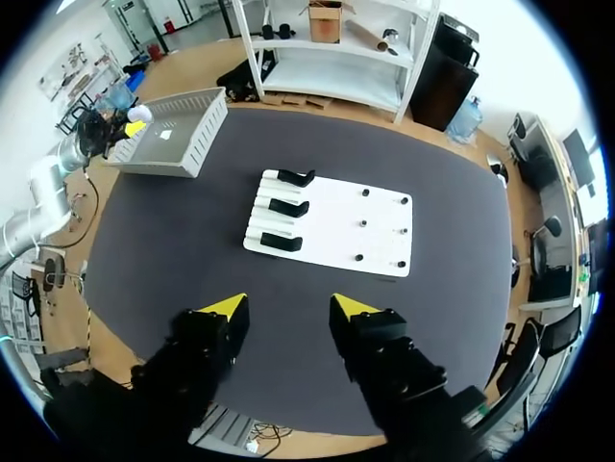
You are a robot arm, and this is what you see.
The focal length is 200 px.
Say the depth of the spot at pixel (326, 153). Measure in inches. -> 15.7 inches
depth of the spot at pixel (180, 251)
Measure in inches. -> 14.0 inches
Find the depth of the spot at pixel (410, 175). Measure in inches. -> 14.7 inches
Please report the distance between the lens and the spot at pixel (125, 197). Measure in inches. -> 16.1 inches
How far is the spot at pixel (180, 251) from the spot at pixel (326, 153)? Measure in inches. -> 14.0 inches
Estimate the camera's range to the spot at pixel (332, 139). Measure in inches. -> 16.2 inches
